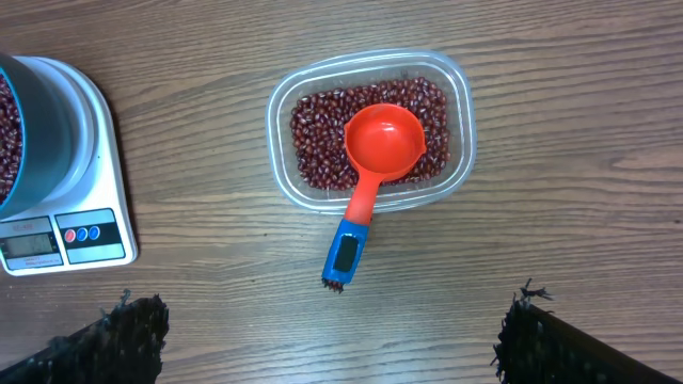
<question>Distance between end-effector fingertips and the red round-cupped scoop near (381, 144)?</question>
<answer>approximately 8.0 inches</answer>
